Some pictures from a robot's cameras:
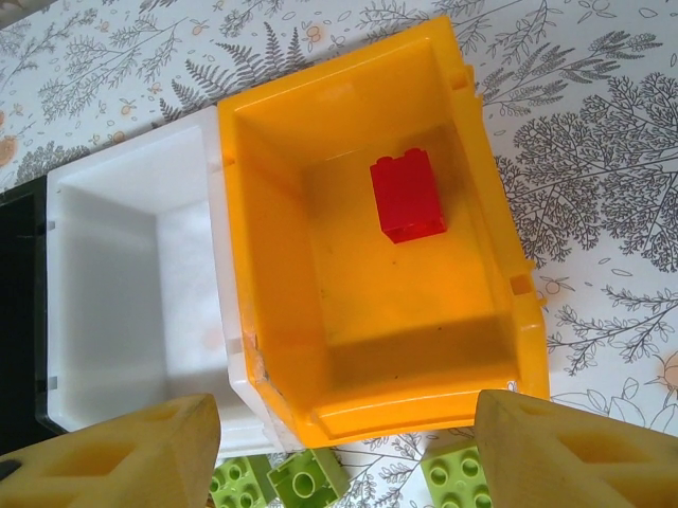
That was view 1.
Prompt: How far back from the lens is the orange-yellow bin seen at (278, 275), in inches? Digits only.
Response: 8.2

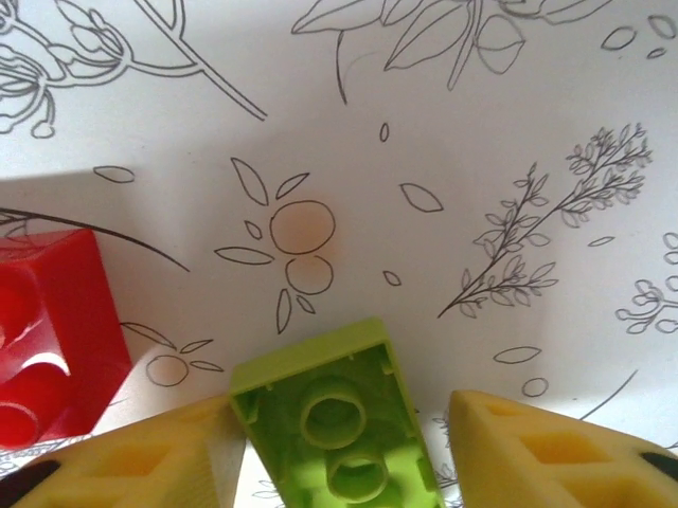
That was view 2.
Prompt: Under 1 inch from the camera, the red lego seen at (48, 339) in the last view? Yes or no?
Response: no

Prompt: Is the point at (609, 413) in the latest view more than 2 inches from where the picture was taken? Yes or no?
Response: yes

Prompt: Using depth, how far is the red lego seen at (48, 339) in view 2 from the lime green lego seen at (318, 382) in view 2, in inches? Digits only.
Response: 1.9

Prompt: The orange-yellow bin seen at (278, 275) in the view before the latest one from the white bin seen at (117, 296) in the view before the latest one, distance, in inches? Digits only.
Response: 4.8

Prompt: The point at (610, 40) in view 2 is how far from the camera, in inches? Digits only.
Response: 3.0

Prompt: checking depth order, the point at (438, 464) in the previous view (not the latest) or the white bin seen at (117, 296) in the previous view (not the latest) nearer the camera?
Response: point at (438, 464) in the previous view (not the latest)

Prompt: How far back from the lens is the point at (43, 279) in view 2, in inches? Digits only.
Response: 2.6

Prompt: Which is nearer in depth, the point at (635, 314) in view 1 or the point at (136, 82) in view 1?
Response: point at (635, 314) in view 1

